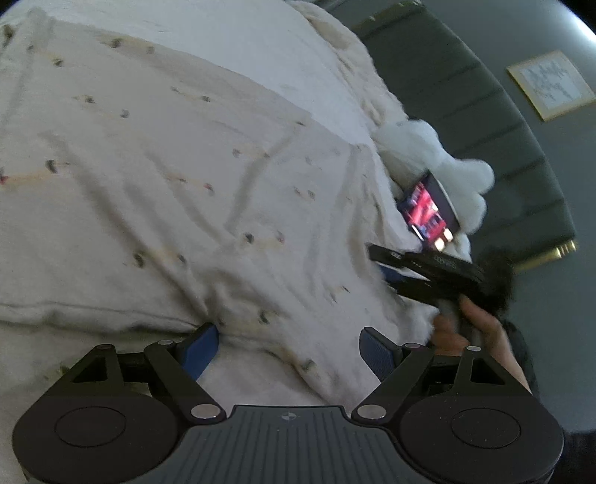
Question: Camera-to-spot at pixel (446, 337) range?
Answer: ~10.0 inches

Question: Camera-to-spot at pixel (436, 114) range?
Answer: ~43.0 inches

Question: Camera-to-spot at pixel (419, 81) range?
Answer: ~43.5 inches

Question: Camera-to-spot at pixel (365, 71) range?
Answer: ~37.7 inches

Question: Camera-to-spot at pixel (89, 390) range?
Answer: ~2.3 inches

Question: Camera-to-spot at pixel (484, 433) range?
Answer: ~1.8 inches

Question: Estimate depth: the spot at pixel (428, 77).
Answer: ~42.1 inches

